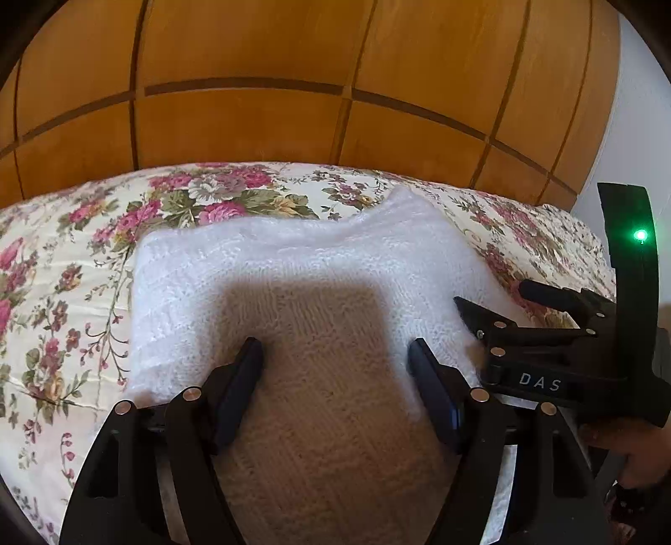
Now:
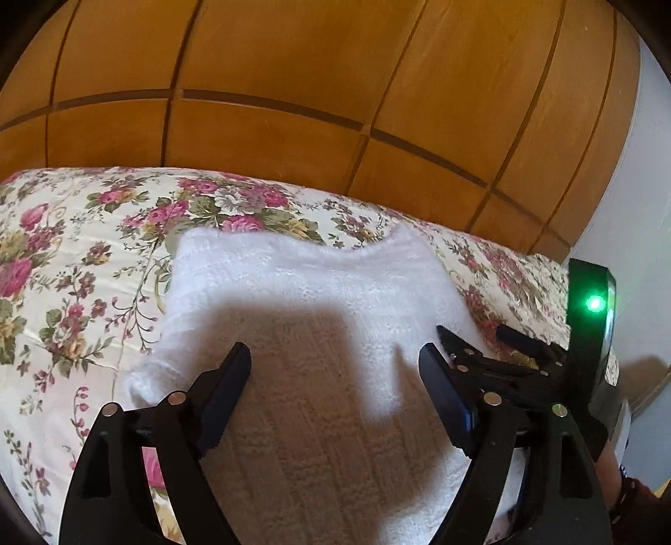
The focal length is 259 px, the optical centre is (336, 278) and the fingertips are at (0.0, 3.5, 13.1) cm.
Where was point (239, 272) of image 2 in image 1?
[202, 277]
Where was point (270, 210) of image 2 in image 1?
[251, 191]
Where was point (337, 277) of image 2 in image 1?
[324, 259]
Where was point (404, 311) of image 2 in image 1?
[412, 286]
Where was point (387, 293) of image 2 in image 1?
[390, 270]
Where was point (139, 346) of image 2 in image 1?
[116, 376]
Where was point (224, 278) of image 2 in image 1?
[186, 289]
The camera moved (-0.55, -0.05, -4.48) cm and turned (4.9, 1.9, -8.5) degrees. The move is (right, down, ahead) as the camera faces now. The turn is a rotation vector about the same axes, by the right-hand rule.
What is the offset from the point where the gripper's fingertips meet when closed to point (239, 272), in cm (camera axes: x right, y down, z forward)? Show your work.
Same point in image 1: (202, 277)
Lens distortion: too large to triangulate
Estimated depth ≈ 16.5 cm
Right of the camera ≈ -6.5 cm
Down from the camera ≈ -0.4 cm
From the fingertips = (right, down, depth) - fingertips = (-6.5, -0.4, 16.5) - (0.0, 3.5, 13.1) = (-6.5, -3.9, 3.4) cm
Between the fingers? no
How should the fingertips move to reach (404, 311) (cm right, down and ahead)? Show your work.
Same point in image 1: (412, 286)
Lens distortion: small
With the camera's turn undone = (412, 286) rotated by (-4.9, -1.9, 8.5) degrees = (400, 319)
Shift in y = 319 - 311 = 8 px, too small to triangulate
Estimated depth ≈ 18.5 cm
Right of the camera ≈ 5.0 cm
Down from the camera ≈ 2.5 cm
From the fingertips = (right, down, depth) - fingertips = (5.0, 2.5, 18.5) - (0.0, 3.5, 13.1) = (5.0, -1.0, 5.4) cm
Between the fingers? no
